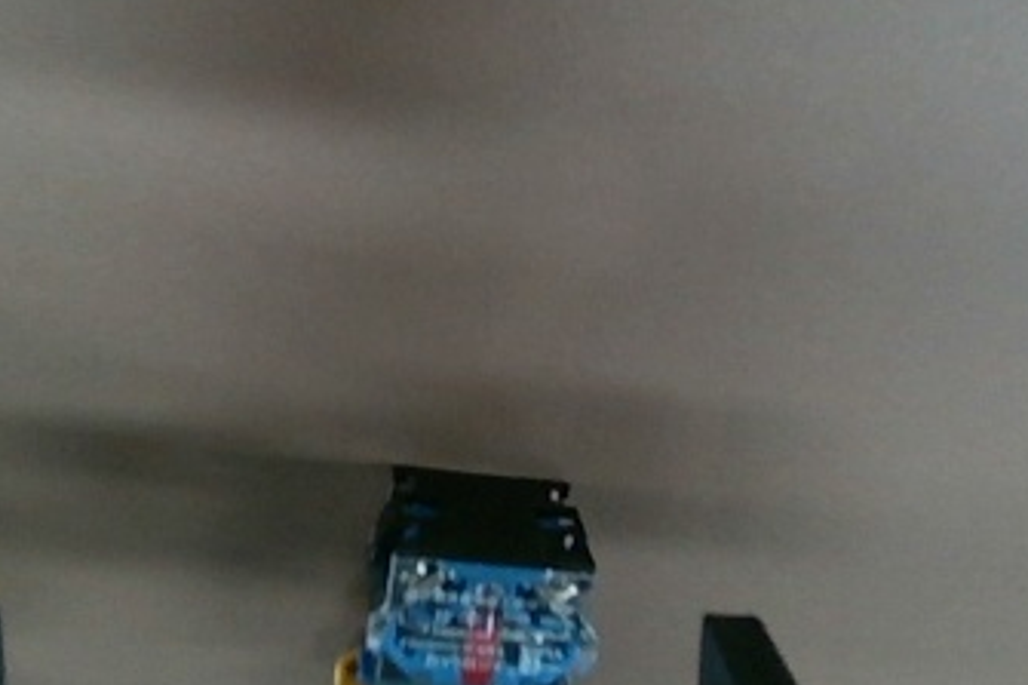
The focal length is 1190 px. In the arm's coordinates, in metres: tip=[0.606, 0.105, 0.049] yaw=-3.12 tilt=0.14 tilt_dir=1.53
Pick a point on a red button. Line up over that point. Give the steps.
Red button: pixel (467, 652)
Where the gripper would land: (373, 531)
Error right in the picture ~ 0.016 m
Error up in the picture ~ -0.015 m
Picture right, in the arm's axes = (cos(yaw), sin(yaw)) = (cos(-3.12), sin(-3.12)) = (-1.000, -0.022)
Picture up, in the arm's axes = (-sin(yaw), cos(yaw)) = (0.022, -1.000)
Move = error right * picture right + error up * picture up = 0.016 * (-1.000, -0.022) + (-0.015) * (0.022, -1.000) = (-0.016, 0.015) m
Goal = tip + move = (0.606, 0.105) + (-0.016, 0.015) = (0.590, 0.120) m
Length of the move = sqrt((-0.016)**2 + 0.015**2) = 0.022 m
Lined up already (within 0.02 m)? 0.022 >= 0.02, so no
